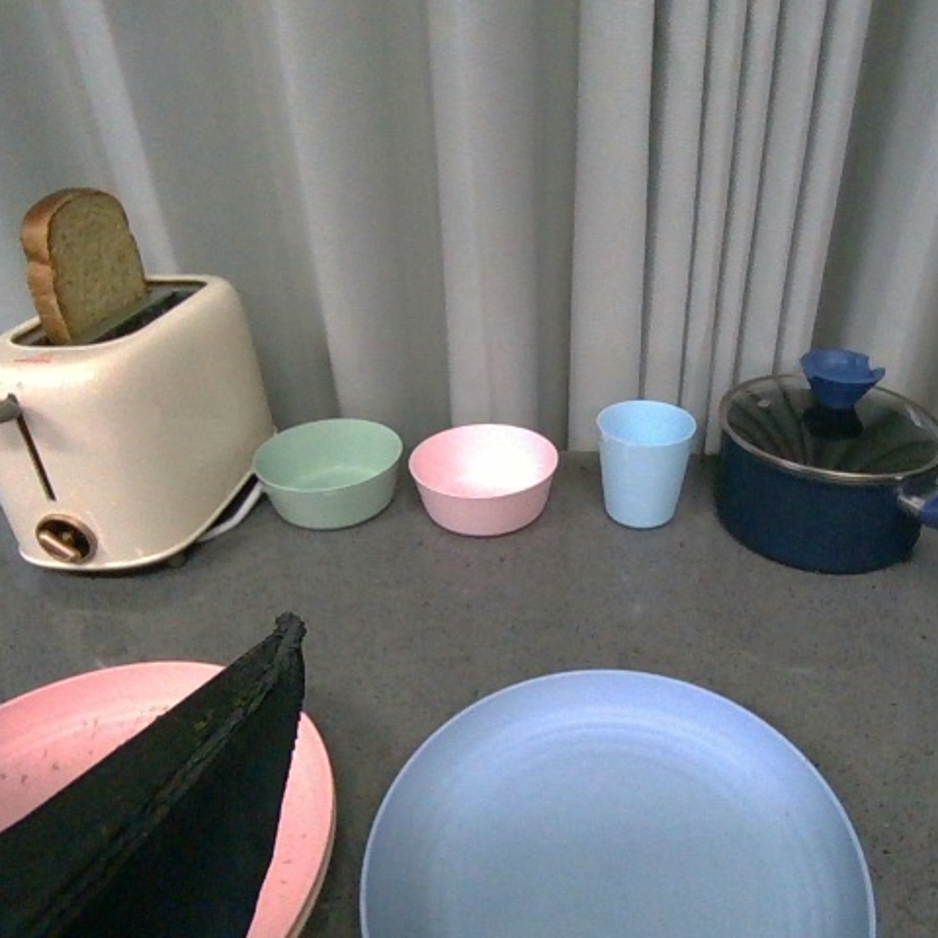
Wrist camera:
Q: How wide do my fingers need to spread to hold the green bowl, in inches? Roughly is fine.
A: ~4 inches
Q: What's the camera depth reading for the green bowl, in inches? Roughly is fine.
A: ~26 inches
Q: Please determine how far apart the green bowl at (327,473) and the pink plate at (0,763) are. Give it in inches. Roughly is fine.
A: ~13 inches
